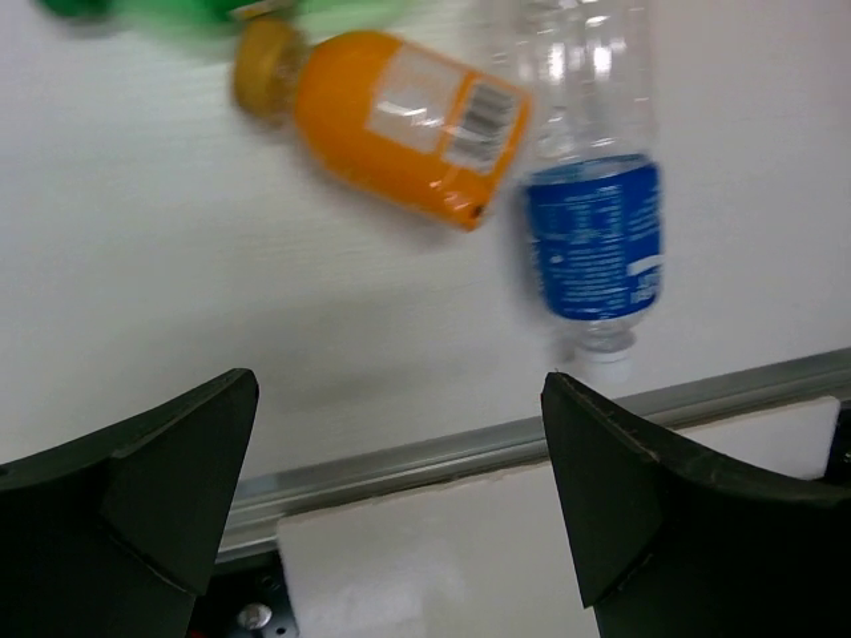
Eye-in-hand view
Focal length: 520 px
If something struck the blue label at column 595, row 229 on its left as seen in the photo, would the blue label at column 595, row 229 move toward the middle or the edge of the frame?
the edge
To keep a tool well away from the blue label at column 595, row 229, on which side of the orange bottle at column 420, row 129 should it wait, left or right in the image?
left
